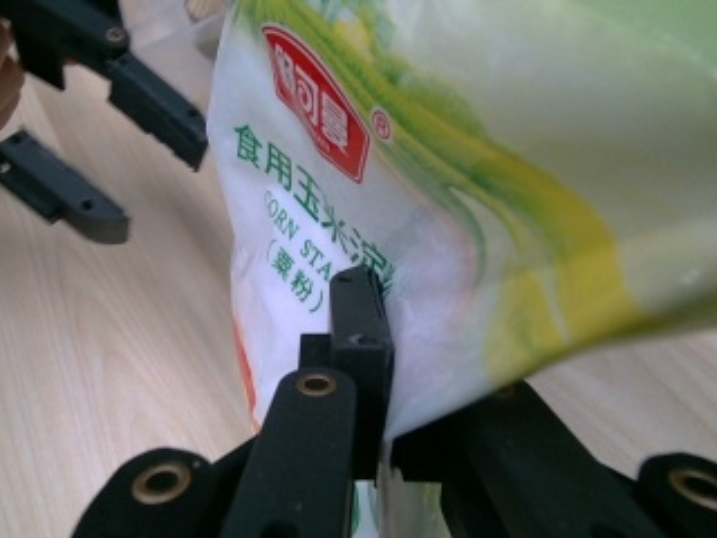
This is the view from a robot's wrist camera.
If I'm looking through this camera, how far away is the point at (48,498), in cm? Answer: 19.0
If I'm looking through this camera, how far away is the point at (182,240), in cm? Answer: 25.8
If I'm looking through this camera, how far away is the point at (485,411), in cm? Answer: 6.7
If I'm looking through this camera, how far away is the point at (28,339), in cm? Answer: 23.2
If I'm looking through this camera, how far away is the point at (149,308), in cm? Answer: 23.6
If I'm looking through this camera, how far away is the point at (68,402), in cm? Answer: 21.2
what is distance between the point at (28,339) and the point at (48,498)
In cm, please. Answer: 8.2
Give me the range from the camera to the point at (92,95). In cm, please. Answer: 33.7
